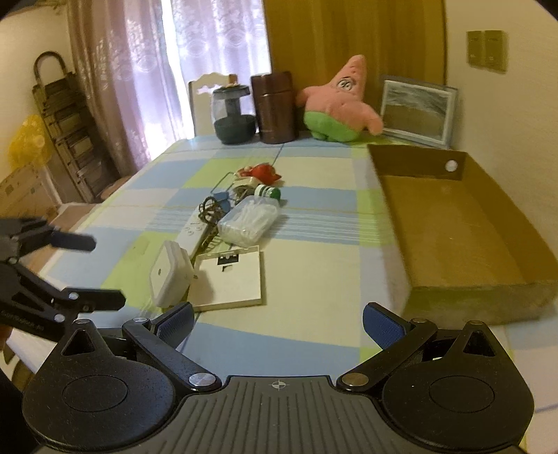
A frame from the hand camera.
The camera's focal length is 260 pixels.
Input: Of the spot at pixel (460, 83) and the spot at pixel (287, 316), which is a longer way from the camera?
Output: the spot at pixel (460, 83)
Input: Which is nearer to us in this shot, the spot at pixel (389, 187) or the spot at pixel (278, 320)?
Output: the spot at pixel (278, 320)
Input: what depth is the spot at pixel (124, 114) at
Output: 158.5 cm
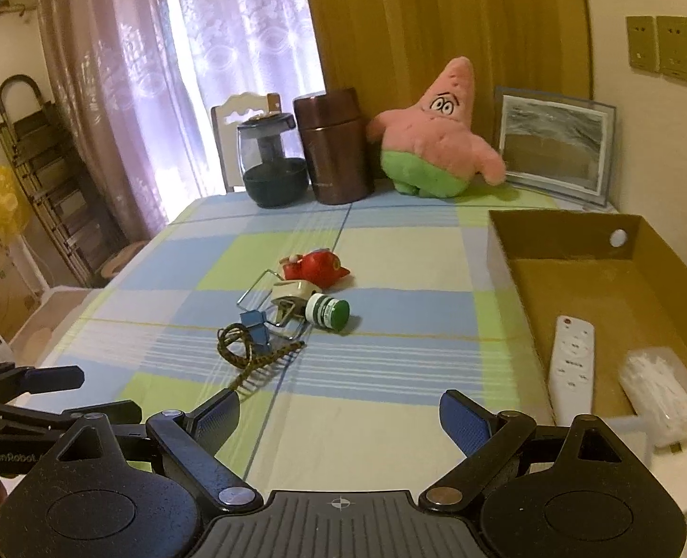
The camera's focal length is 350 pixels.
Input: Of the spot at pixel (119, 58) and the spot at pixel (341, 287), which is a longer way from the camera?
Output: the spot at pixel (119, 58)
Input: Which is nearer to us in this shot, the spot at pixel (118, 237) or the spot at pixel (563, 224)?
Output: the spot at pixel (563, 224)
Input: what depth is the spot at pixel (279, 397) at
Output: 28.6 cm
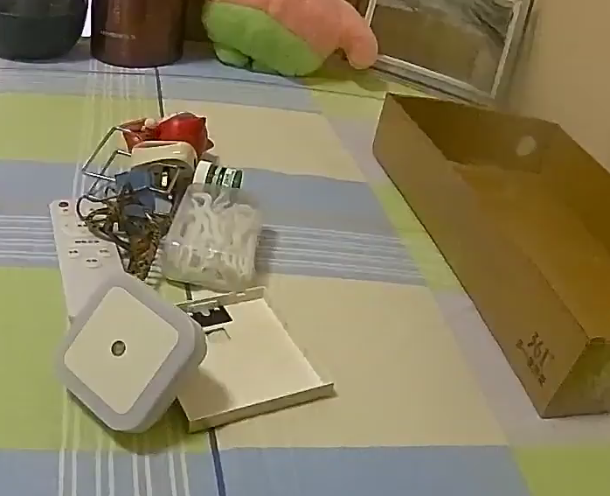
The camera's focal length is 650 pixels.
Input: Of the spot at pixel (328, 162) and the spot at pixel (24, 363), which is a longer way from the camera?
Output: the spot at pixel (328, 162)
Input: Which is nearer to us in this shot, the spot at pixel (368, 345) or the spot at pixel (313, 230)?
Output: the spot at pixel (368, 345)
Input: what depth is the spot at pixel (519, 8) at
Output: 78.0 cm
